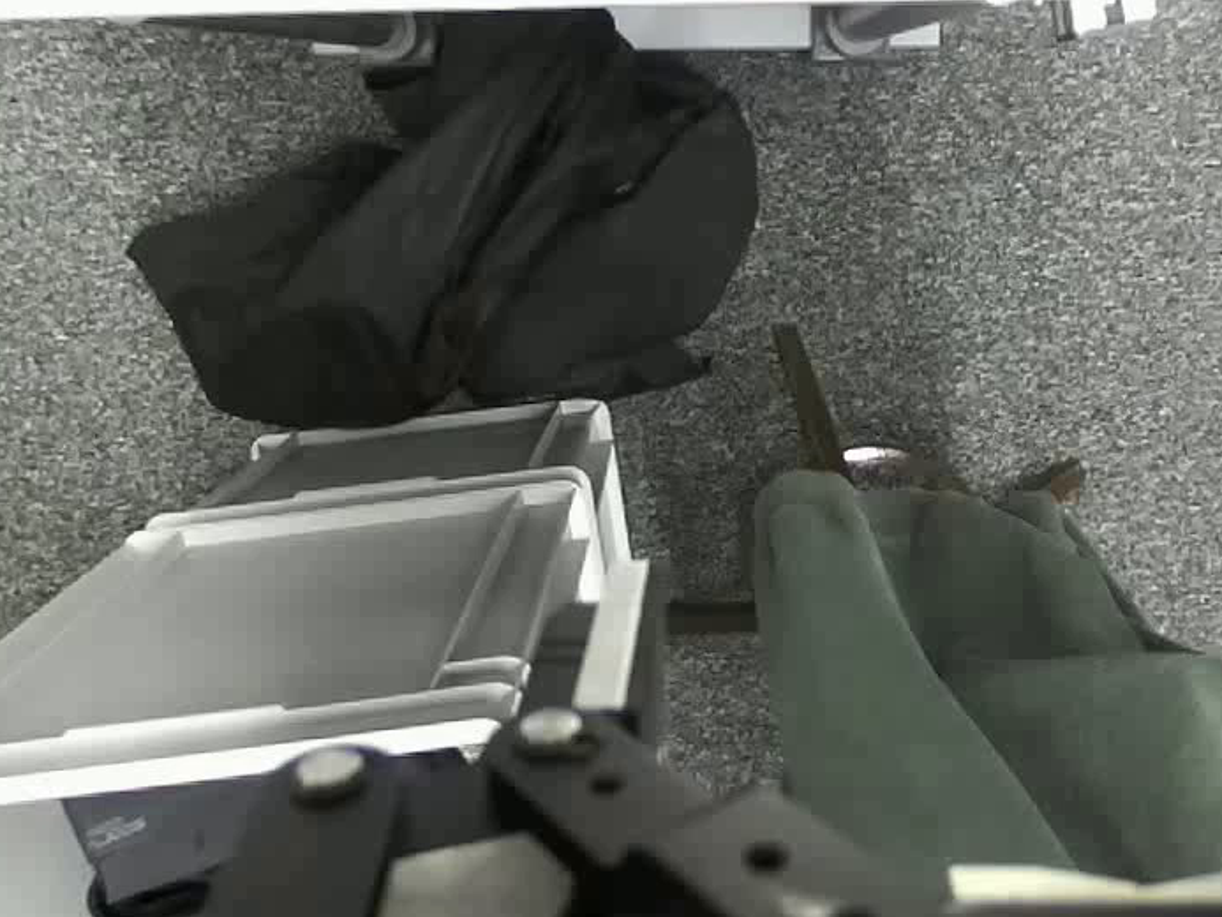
Query: how wide the black garment at [469, 242] is?
a: 22.0 centimeters
b: 31.9 centimeters
c: 15.2 centimeters
Result: b
Query: how long the black garment at [469, 242] is?
a: 120.5 centimeters
b: 33.5 centimeters
c: 17.6 centimeters
d: 63.5 centimeters
Result: d
